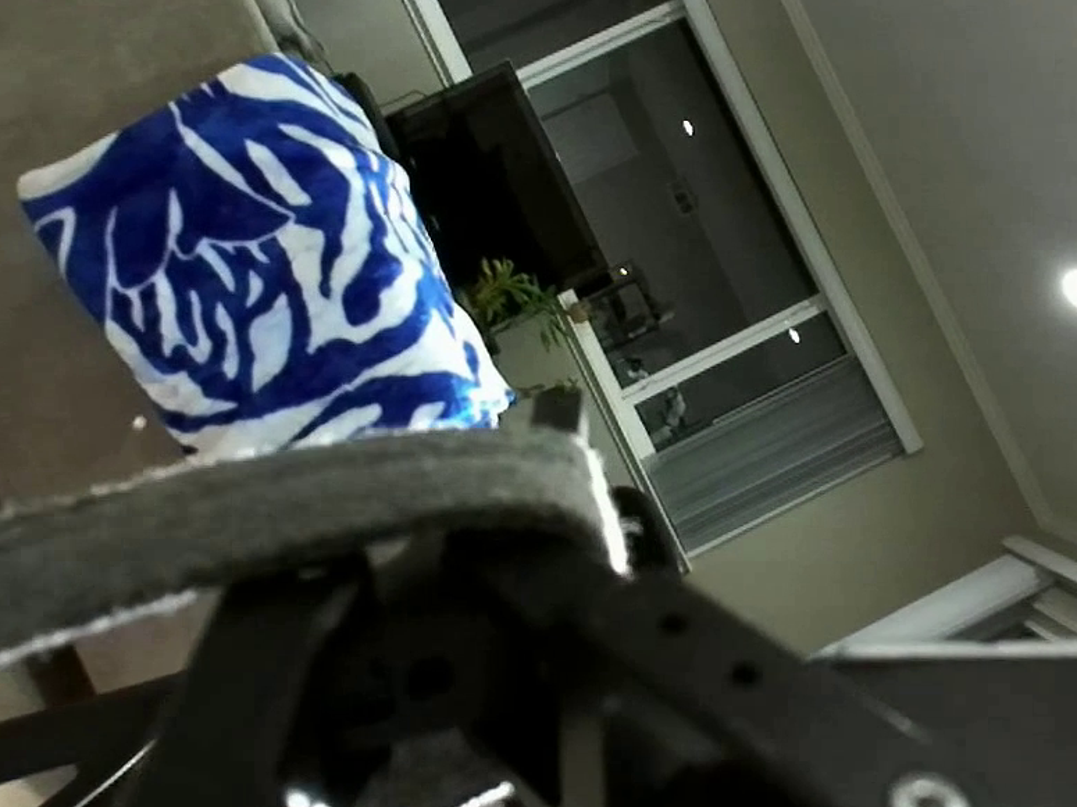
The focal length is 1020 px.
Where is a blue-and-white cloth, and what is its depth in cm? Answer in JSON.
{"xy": [228, 228], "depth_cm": 135.9}
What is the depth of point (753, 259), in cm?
453.5
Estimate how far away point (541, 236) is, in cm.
416.3
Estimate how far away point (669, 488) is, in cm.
440.4
